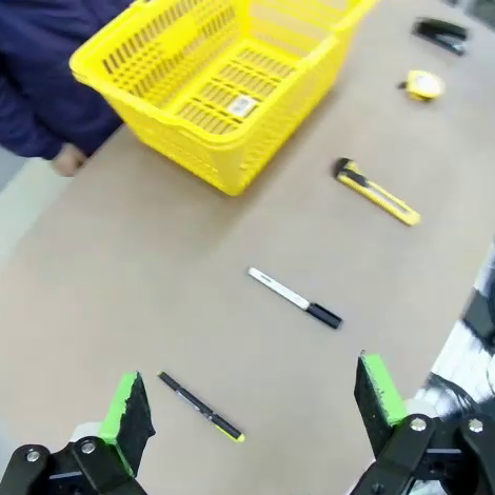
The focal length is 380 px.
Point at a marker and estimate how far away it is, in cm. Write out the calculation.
Position in the image: (312, 308)
Edges: (248, 269), (340, 325)
Span in the image = sqrt((340 - 248)**2 + (325 - 269)**2) = 108 px
Actual span ~ 13.7 cm
Depth = focal length * actual span / span in the image = 380 * 13.7 / 108 = 48.2 cm
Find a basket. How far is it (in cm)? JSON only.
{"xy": [213, 79], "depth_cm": 59.8}
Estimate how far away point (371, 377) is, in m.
0.116
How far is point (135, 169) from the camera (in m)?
0.563
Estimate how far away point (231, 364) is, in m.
0.459
